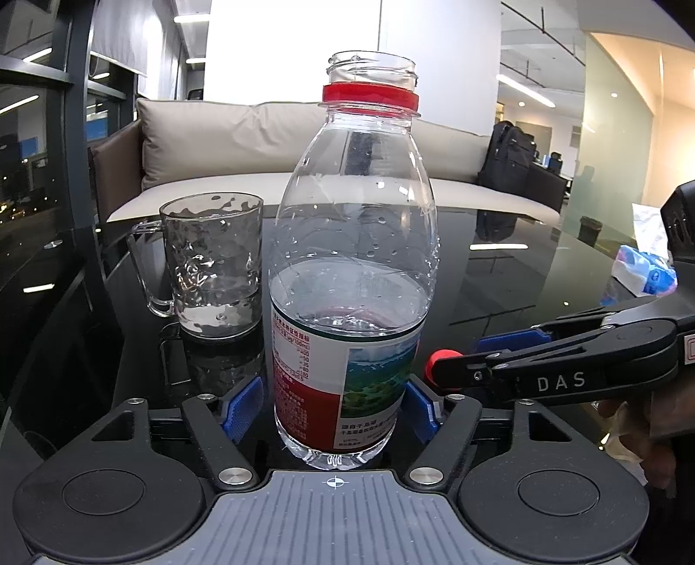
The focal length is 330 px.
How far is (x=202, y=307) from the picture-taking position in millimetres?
223

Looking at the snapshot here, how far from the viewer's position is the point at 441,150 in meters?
1.600

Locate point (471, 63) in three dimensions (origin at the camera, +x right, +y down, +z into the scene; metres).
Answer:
(1.008, -1.769, 1.725)

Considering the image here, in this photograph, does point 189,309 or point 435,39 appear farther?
point 435,39

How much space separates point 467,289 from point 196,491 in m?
0.356

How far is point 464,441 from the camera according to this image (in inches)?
2.94

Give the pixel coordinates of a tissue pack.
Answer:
[643, 270]

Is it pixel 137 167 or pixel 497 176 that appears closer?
pixel 137 167

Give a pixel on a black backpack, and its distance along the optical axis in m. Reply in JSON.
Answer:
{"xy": [507, 156], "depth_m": 1.520}

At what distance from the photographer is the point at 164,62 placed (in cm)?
263.5

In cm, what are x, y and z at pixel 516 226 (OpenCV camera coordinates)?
(42.3, -18.3, 65.4)

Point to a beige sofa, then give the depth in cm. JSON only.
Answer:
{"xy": [243, 143], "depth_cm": 126.4}

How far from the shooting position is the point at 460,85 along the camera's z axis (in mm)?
1798

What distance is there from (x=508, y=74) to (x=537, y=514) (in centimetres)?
564.6

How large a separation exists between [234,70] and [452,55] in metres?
1.485

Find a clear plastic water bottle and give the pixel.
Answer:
(351,278)

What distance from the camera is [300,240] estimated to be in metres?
0.097

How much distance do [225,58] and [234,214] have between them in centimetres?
182.5

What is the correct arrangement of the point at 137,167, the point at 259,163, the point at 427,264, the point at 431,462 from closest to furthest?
the point at 431,462 < the point at 427,264 < the point at 137,167 < the point at 259,163

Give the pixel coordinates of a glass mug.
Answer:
[214, 268]

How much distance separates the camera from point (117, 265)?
349 millimetres

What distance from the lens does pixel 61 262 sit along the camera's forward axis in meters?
0.353
